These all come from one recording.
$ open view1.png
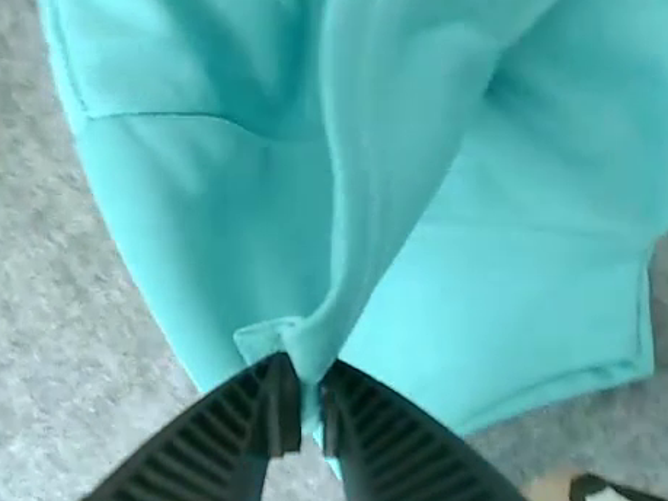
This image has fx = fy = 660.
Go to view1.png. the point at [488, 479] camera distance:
3.7 inches
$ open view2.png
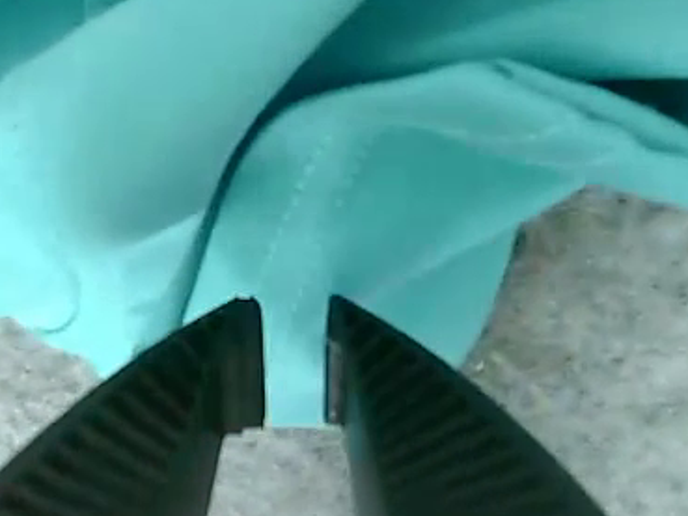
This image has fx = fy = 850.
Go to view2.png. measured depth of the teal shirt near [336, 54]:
4.9 inches
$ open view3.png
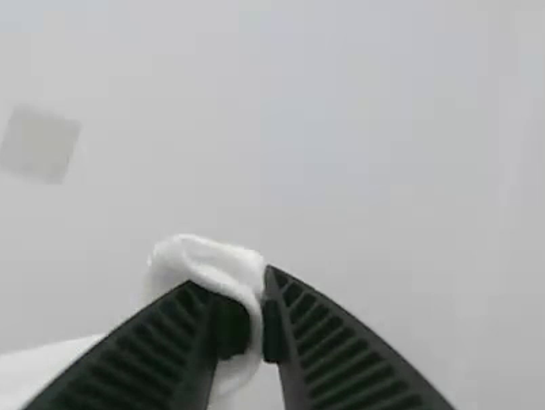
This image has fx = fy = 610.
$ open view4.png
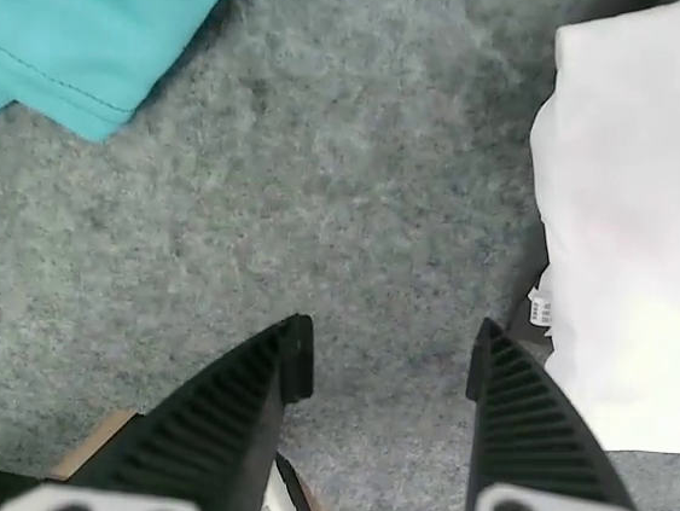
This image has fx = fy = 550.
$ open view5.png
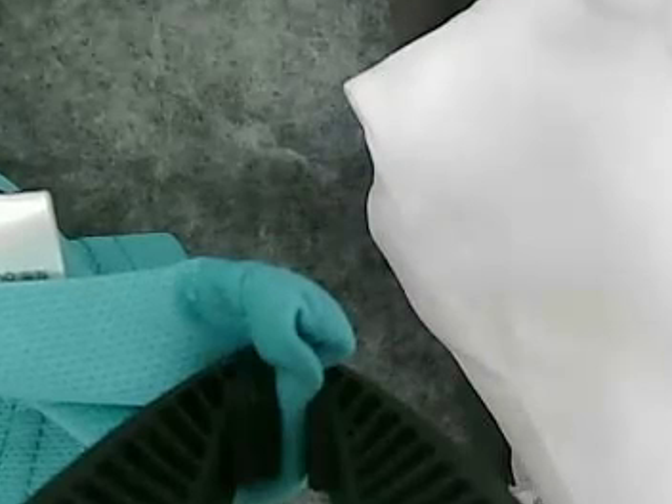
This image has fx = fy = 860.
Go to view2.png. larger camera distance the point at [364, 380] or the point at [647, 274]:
the point at [647, 274]
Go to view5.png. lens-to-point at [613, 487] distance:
6.7 inches
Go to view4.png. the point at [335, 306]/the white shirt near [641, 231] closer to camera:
the white shirt near [641, 231]
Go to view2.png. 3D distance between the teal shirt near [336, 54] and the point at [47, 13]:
1.7 inches
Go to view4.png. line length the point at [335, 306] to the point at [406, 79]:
3.7 inches
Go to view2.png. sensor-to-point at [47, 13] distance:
4.7 inches
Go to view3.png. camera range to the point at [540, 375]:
20.0 inches
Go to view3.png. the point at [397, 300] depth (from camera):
20.5 inches
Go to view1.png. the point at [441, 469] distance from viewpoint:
3.8 inches
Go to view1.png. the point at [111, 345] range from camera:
9.0 inches
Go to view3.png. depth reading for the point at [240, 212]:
19.4 inches
